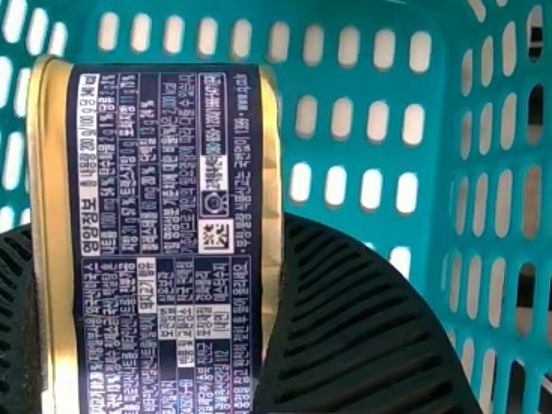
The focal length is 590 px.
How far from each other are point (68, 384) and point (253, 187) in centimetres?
5.3

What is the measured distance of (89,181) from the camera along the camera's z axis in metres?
0.11

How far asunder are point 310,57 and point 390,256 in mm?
110

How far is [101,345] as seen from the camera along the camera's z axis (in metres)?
0.11

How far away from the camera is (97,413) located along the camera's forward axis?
11.3 cm

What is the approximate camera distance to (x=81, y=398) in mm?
112

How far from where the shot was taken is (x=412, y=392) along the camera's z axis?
0.279 ft

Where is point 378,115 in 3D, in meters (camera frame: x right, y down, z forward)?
(0.052, -0.047, 0.310)

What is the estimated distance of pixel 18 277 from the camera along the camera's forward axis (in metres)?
0.11

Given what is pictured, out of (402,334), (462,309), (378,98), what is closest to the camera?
(402,334)

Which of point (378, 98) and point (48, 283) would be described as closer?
point (48, 283)

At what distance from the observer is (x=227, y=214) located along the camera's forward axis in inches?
4.43

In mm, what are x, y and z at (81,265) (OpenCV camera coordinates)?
(-37, 11, 109)

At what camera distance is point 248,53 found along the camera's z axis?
30.9 cm

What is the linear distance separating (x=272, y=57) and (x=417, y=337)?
0.775 ft

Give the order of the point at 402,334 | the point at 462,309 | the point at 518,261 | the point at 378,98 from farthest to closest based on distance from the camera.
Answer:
the point at 378,98, the point at 462,309, the point at 518,261, the point at 402,334

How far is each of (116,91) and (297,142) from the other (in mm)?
206

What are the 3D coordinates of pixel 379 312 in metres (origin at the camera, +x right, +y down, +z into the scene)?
(0.017, 0.018, 0.102)

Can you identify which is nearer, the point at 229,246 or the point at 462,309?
the point at 229,246

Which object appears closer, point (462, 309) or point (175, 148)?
point (175, 148)

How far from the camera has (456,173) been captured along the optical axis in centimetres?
28.8

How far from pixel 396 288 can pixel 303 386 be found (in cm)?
3.2

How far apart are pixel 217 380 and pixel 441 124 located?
0.23 meters
